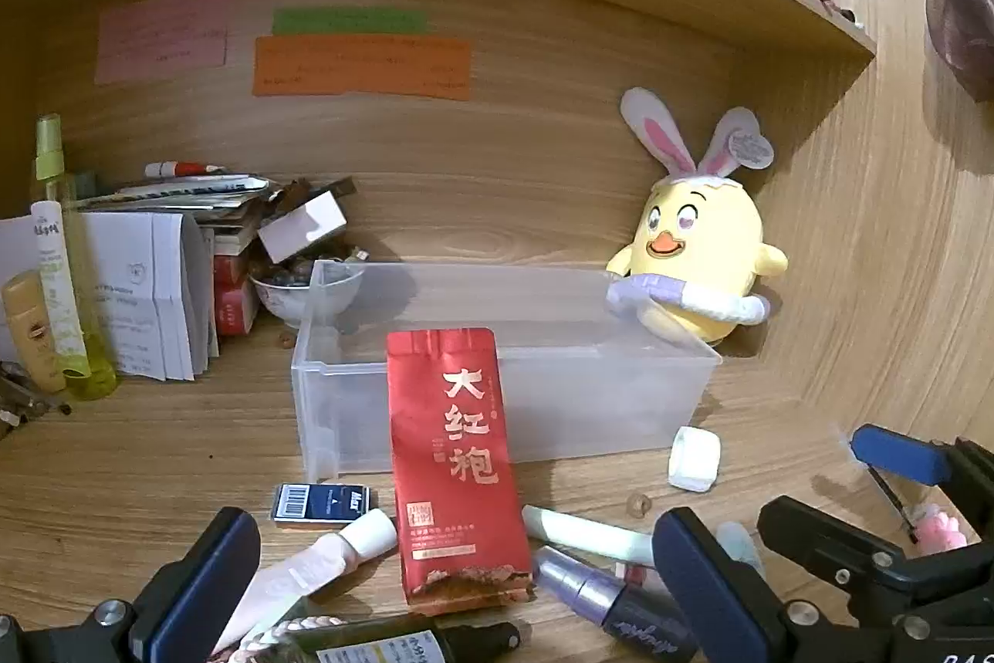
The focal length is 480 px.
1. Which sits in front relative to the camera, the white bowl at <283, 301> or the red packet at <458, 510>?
The red packet
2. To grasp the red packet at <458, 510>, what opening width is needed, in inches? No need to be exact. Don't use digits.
Two inches
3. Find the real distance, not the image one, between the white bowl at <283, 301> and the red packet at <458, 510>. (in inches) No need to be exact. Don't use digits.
Ten inches
